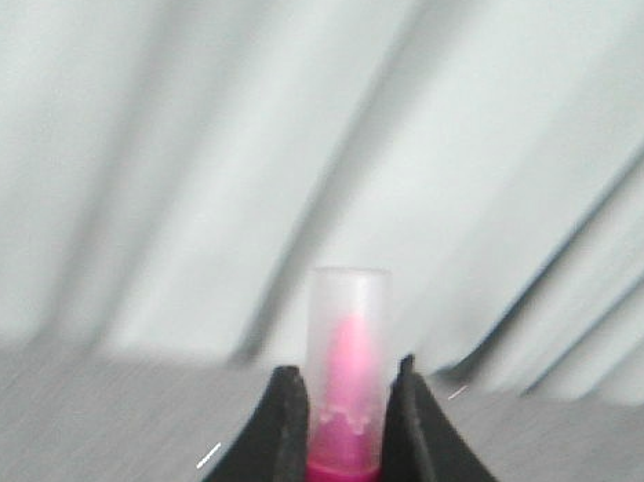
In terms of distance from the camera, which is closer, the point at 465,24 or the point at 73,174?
the point at 73,174

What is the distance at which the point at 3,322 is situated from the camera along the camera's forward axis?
38.6cm

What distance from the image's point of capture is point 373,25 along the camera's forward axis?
0.333 meters

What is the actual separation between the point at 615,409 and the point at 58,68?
629mm

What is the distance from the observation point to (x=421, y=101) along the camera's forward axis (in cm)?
40.0

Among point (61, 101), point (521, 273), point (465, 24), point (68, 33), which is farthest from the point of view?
point (521, 273)

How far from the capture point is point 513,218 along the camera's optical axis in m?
0.527

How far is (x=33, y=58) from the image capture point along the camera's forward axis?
287 mm

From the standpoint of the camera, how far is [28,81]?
0.962ft

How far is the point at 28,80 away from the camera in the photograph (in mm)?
293

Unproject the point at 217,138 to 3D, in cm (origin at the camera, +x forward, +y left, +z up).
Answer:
(35.9, 5.5, 5.4)

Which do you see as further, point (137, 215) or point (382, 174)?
point (382, 174)

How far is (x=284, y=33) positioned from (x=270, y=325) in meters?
0.230

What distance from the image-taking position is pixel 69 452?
0.364 m

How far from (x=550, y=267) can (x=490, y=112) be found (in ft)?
0.731

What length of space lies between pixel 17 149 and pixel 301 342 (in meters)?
0.247

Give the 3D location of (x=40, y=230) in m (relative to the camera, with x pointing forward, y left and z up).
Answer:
(0.354, 0.143, 0.005)

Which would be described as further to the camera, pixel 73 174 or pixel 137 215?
pixel 137 215

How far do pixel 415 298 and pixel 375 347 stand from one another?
0.379 meters

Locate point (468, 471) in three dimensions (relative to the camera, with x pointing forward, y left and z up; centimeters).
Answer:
(8.2, -1.8, -2.8)

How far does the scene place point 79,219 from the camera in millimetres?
371

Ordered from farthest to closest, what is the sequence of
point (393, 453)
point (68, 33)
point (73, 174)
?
point (73, 174), point (68, 33), point (393, 453)

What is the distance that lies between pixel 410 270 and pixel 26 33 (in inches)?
10.91
